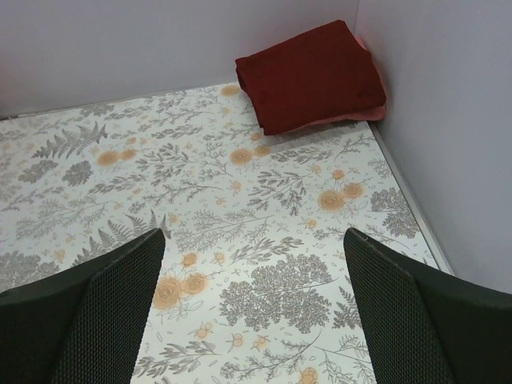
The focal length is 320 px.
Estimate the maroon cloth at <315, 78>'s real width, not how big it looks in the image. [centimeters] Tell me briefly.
Maybe 22.2 centimetres.
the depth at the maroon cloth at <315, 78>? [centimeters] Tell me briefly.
Maybe 55.5 centimetres.
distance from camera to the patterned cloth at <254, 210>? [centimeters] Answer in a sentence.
I'd estimate 49.9 centimetres.
